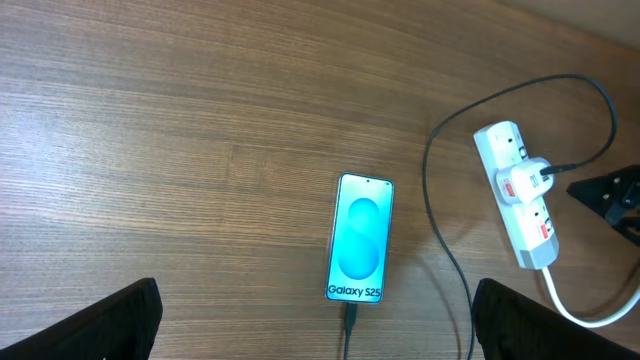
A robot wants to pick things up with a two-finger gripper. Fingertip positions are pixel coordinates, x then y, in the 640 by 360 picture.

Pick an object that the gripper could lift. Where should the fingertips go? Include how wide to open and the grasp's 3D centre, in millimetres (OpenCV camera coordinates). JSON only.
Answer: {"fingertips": [[558, 146], [569, 188]], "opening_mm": 51, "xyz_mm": [287, -16, 380]}

